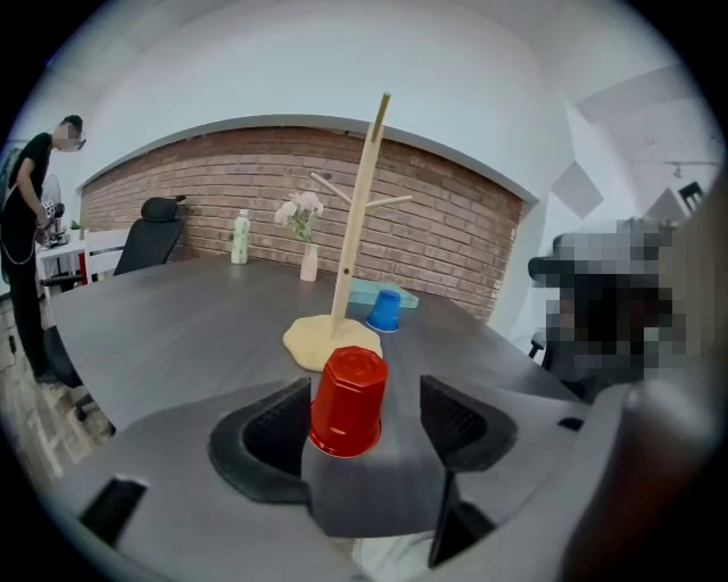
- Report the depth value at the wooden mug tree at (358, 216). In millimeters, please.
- roughly 220 millimetres
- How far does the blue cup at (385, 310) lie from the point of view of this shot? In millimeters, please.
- roughly 355 millimetres
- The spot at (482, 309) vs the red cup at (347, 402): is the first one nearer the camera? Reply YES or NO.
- NO
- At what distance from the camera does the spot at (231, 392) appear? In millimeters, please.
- roughly 140 millimetres
